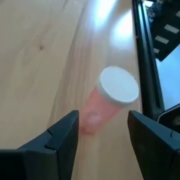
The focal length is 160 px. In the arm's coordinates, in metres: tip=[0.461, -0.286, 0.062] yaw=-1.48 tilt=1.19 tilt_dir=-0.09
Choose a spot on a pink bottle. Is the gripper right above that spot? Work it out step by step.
Pink bottle: at (107, 102)
Where the gripper would land: (102, 119)
Gap right in the image ~ -0.004 m
Gap up in the image ~ 0.001 m
Image right, in the arm's axes = (cos(yaw), sin(yaw)) = (cos(-1.48), sin(-1.48)) = (0.091, -0.996)
Image up, in the arm's axes = (-sin(yaw), cos(yaw)) = (0.996, 0.091)
Move = gap right * image right + gap up * image up = -0.004 * (0.091, -0.996) + 0.001 * (0.996, 0.091) = (0.001, 0.004) m
Target = tip + move = (0.461, -0.286) + (0.001, 0.004) = (0.462, -0.282) m
Length of the move = sqrt(0.001**2 + 0.004**2) = 0.004 m
Lined up (within 0.02 m)? 0.004 < 0.02, so yes
